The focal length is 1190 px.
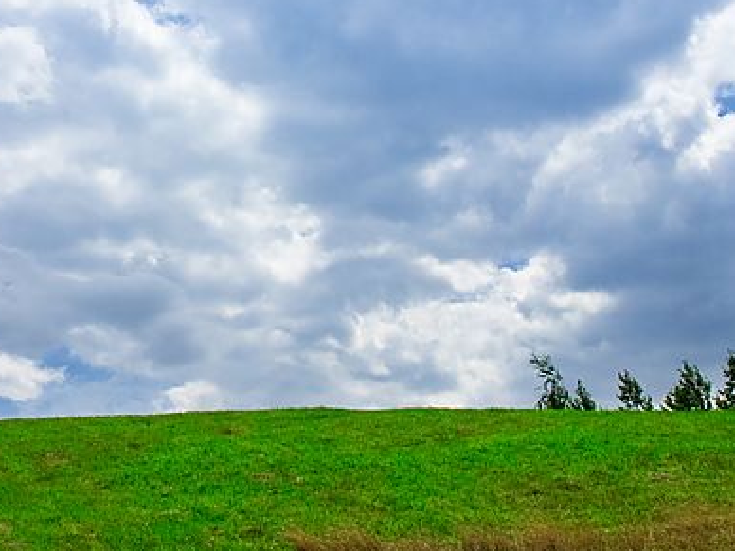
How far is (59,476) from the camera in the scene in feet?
108

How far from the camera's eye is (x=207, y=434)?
39756 mm

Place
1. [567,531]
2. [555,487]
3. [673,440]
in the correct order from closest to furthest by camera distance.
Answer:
[567,531], [555,487], [673,440]

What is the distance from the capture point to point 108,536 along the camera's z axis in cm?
2454

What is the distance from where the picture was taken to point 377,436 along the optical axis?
38.9 m

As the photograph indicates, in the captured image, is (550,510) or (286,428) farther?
(286,428)

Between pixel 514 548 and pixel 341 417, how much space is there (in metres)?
21.9

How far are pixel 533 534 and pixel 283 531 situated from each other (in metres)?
5.13

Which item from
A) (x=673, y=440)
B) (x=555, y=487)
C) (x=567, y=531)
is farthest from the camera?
(x=673, y=440)

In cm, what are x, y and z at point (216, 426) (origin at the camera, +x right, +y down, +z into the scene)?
(-529, 529, 4163)

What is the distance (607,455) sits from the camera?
114 feet

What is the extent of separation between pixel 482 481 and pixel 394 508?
13.2 ft

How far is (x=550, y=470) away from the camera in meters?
32.7

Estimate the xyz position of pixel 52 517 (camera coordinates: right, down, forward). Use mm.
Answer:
(-7188, 5541, 26836)

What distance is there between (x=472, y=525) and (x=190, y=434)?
631 inches

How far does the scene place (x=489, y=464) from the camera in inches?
1327

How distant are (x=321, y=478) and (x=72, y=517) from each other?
7.40m

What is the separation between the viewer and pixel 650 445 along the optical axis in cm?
3643

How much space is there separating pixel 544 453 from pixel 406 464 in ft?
13.9

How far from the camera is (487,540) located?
22363 mm

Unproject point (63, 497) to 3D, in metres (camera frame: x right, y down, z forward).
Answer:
(-7.66, 5.60, 29.68)

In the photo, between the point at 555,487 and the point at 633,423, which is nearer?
the point at 555,487

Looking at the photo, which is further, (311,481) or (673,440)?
(673,440)
